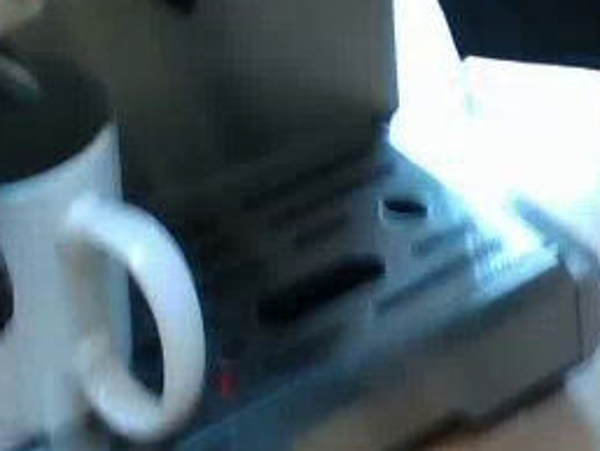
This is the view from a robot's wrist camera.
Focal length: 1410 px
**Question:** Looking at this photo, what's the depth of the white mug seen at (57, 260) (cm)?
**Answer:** Around 41.1 cm.

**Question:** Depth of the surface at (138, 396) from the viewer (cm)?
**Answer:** Around 44.1 cm.

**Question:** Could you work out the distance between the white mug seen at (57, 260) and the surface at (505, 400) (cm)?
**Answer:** Around 19.5 cm.

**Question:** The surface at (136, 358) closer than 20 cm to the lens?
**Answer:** No.

